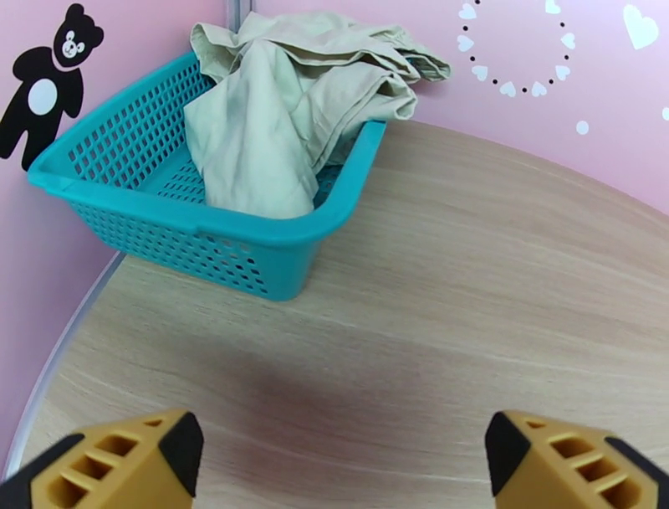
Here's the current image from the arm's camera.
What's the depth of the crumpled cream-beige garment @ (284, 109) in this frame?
233 mm

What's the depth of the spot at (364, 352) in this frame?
223 mm

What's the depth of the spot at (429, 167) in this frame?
371 mm

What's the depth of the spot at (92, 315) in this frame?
220 mm

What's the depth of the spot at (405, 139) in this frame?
410 mm

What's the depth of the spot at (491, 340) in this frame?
232 mm

